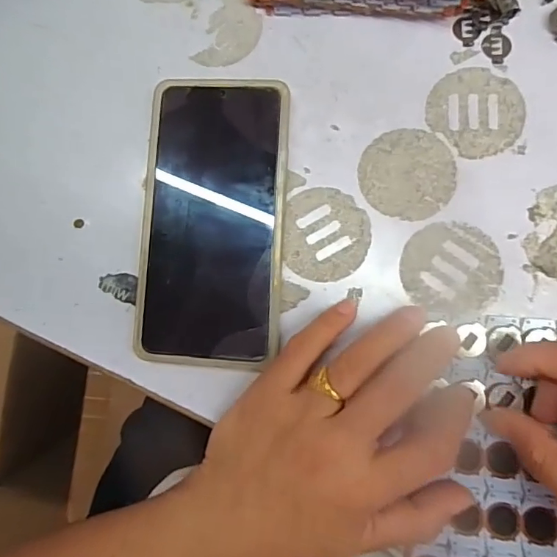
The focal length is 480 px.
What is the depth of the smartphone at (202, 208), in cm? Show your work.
Edges: (222, 80), (205, 364)
Actual size parallel to the image plane ≈ 16.8 cm
Apparent size = √((222 - 205)² + (364 - 80)²) = 285 px
Depth = focal length × actual size / apparent size = 480 × 16.8 / 285 = 28.3 cm
